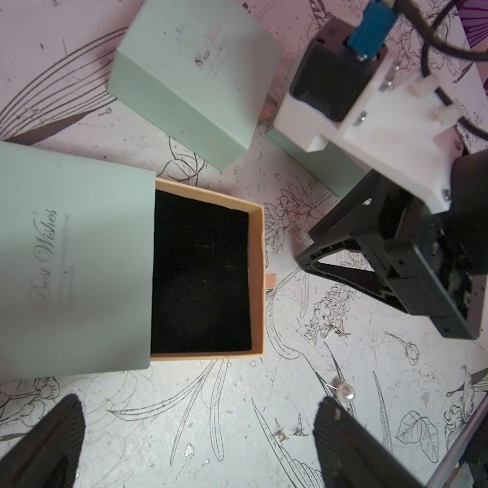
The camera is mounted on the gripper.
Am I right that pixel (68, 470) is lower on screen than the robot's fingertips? yes
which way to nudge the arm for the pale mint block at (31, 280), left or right left
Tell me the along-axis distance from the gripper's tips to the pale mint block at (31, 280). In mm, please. around 41 millimetres
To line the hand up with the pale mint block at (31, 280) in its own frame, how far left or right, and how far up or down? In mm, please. 71 millimetres to the left, 22 millimetres up
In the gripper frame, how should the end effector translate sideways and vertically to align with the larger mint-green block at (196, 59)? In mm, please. 3 millimetres to the left, 103 millimetres up
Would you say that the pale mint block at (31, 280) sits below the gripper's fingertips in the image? no
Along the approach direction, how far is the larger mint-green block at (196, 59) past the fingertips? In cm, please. around 14.3 centimetres
